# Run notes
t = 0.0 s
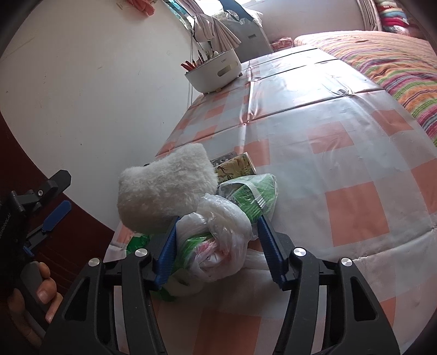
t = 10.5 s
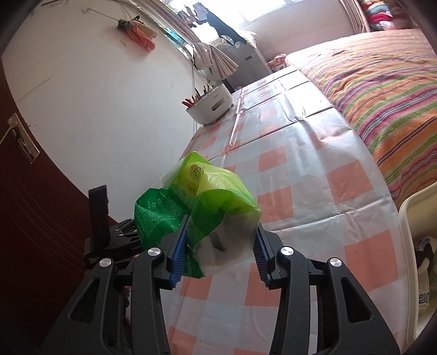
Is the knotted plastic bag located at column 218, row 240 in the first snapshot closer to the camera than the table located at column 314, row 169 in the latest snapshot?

yes

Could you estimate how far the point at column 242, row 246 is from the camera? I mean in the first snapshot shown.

9.8 cm

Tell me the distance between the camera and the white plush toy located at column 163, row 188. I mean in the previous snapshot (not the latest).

12.3 cm

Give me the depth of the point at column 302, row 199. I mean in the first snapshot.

14.8 cm

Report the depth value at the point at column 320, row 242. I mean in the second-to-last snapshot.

11.2 cm

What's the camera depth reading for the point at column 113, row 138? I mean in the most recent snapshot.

64.7 cm

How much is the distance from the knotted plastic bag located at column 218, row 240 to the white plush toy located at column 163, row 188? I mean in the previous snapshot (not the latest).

5.8 cm

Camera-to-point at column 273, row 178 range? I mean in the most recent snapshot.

26.9 cm

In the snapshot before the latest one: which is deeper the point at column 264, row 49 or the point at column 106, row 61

the point at column 264, row 49

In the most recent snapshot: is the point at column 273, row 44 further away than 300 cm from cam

no

